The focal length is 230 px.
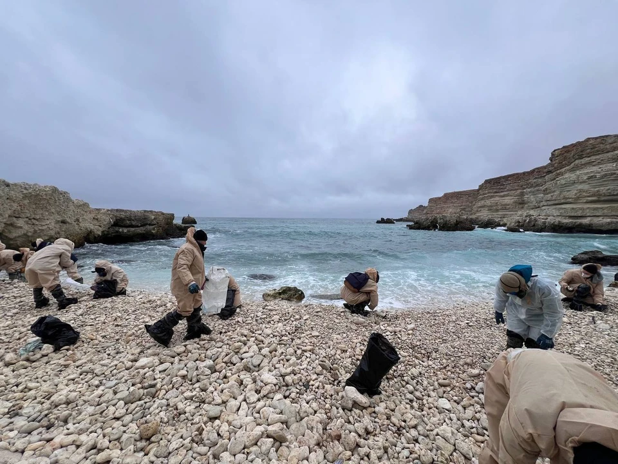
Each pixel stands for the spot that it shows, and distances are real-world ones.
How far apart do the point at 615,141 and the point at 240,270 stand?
2058 inches

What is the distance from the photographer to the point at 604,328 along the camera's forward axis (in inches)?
214

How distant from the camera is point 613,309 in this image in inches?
264

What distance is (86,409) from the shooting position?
8.91ft

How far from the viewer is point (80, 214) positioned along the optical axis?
1906 cm

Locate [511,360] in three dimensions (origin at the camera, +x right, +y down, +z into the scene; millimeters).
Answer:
(1611, 1022, 1797)

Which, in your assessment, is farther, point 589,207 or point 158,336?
point 589,207

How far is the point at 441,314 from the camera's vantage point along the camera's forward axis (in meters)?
6.72

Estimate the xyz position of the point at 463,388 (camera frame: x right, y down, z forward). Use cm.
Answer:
(229, 231, 335)

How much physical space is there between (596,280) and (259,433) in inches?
397

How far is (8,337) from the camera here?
4.41 metres

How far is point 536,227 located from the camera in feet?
124

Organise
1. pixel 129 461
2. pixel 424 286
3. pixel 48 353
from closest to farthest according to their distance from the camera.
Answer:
pixel 129 461 → pixel 48 353 → pixel 424 286

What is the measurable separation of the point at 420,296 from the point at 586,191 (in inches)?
1658

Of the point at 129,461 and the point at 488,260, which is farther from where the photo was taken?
the point at 488,260

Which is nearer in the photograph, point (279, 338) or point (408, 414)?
point (408, 414)

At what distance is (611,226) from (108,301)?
51.9 metres

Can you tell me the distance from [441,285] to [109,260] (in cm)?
1980

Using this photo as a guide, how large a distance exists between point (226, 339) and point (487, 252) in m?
23.8

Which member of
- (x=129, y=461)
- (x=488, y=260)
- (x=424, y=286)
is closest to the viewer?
(x=129, y=461)

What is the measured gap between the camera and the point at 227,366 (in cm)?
345

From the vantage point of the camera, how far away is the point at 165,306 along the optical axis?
6012 millimetres

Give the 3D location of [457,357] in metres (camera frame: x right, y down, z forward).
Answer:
(2.72, 2.29, 4.13)
